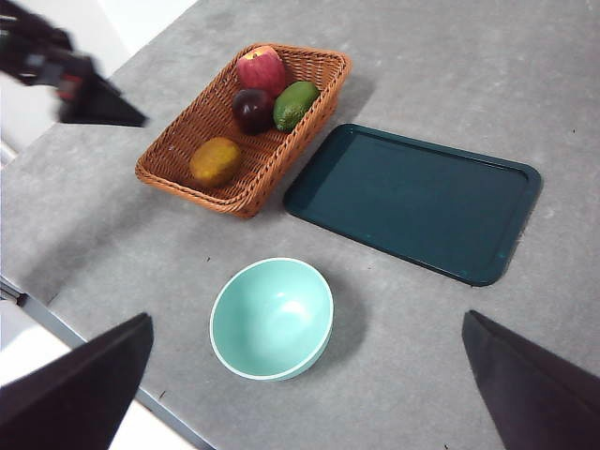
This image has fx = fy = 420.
Align with the dark rectangular tray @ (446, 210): left or right? Tell me briefly.
=> The answer is right.
What distance along the pointing axis separates the jaws from the dark rectangular tray? Tell me briefly.
=> About 0.342 metres along the axis.
